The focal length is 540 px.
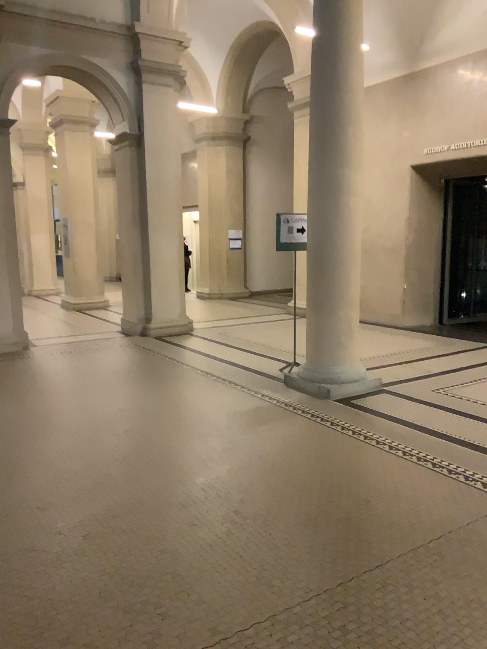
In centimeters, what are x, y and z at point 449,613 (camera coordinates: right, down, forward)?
(85, 121, 221)

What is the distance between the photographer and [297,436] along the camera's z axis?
4.16 m

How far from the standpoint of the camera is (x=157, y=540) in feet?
8.97

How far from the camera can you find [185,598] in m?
2.31

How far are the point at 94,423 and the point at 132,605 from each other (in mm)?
2294

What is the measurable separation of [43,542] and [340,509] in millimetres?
1584

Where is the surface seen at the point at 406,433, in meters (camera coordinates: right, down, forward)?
(1.27, 0.90, 4.18)

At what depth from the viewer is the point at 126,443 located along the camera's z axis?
400cm

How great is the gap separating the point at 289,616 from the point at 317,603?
0.48 feet

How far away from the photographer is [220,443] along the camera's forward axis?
158 inches

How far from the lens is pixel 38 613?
2232 millimetres

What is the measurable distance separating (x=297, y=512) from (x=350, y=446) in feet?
3.53

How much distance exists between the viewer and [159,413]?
4.66 m

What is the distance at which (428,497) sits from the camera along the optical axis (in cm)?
316

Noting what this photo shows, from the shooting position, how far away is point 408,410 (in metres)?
4.70

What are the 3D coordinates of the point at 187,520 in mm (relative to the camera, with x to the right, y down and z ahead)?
(-297, 1100, 2928)
